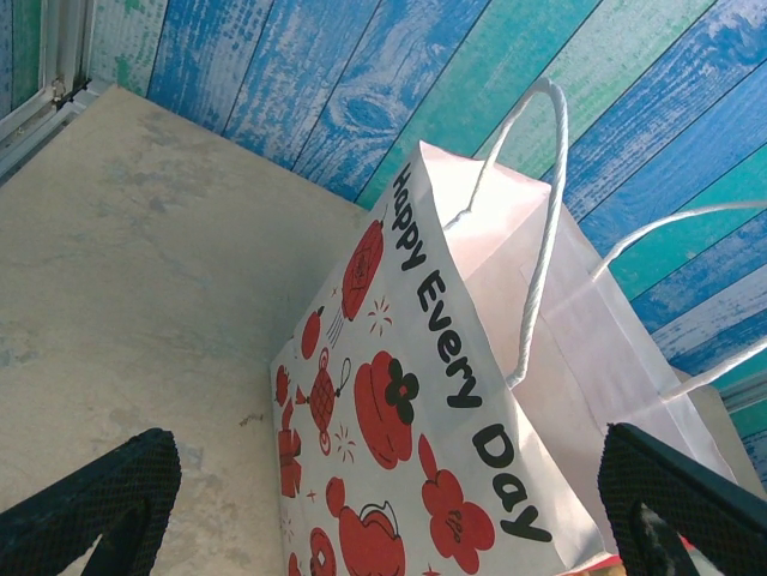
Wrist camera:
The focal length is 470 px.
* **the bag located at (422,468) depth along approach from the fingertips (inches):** 3.1
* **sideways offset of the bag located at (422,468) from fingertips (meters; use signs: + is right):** 0.015
